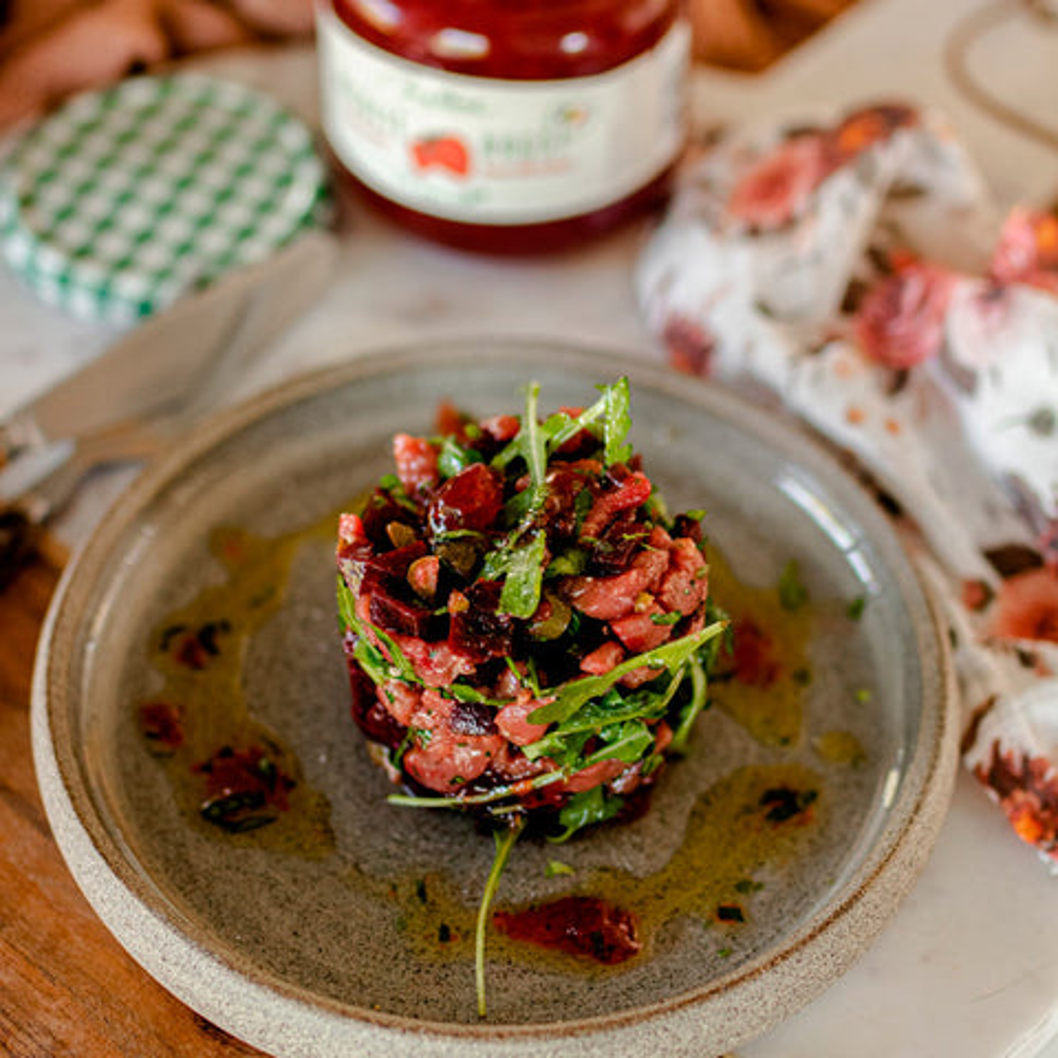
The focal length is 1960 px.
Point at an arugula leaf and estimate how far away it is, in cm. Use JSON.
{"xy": [616, 673], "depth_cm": 36.5}
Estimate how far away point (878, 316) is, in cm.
48.0
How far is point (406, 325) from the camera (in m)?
0.52
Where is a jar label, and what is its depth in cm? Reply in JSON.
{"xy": [499, 128], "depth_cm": 48.3}
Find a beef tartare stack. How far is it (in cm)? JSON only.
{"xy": [523, 618], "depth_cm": 36.1}
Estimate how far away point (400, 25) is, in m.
0.47
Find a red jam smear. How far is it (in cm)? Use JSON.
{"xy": [576, 929], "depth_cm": 38.3}
